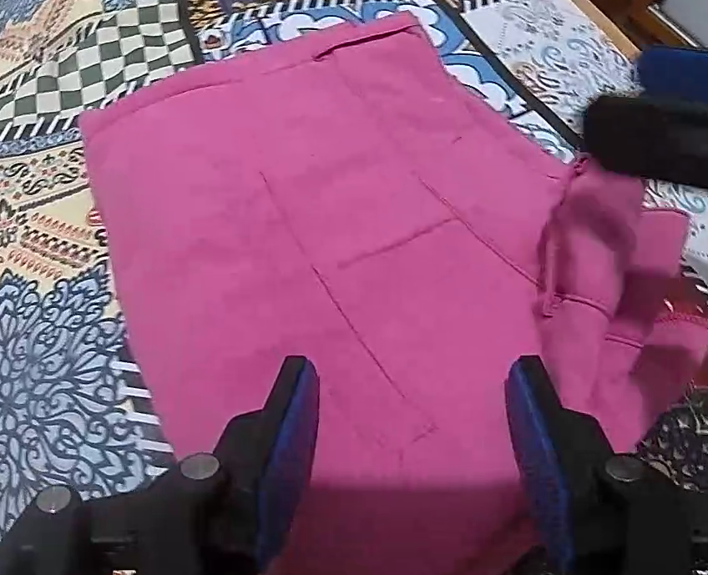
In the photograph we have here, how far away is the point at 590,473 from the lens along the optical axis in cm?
7.4

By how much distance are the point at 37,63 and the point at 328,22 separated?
22.3cm

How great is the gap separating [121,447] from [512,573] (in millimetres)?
126

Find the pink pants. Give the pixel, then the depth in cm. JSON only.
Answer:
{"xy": [331, 239], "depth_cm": 16.1}

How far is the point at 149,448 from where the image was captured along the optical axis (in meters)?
0.15

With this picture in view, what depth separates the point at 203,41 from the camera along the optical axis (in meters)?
0.28

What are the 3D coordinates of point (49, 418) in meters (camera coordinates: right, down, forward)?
(-0.111, 0.049, 0.159)

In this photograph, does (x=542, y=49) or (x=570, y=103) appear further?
(x=542, y=49)

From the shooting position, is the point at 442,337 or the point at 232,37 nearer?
the point at 442,337

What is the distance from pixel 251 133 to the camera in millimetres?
195

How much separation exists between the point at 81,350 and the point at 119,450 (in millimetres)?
44

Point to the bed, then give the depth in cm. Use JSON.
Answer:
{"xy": [22, 372], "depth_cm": 17.1}

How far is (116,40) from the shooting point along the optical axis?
28.0 cm

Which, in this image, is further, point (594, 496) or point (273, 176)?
point (273, 176)

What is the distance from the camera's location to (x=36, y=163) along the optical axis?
0.24m

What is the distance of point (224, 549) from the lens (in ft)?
0.22

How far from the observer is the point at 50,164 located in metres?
0.24

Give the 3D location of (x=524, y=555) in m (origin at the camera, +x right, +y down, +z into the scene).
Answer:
(0.043, 0.073, 0.119)

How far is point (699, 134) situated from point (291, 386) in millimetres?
99
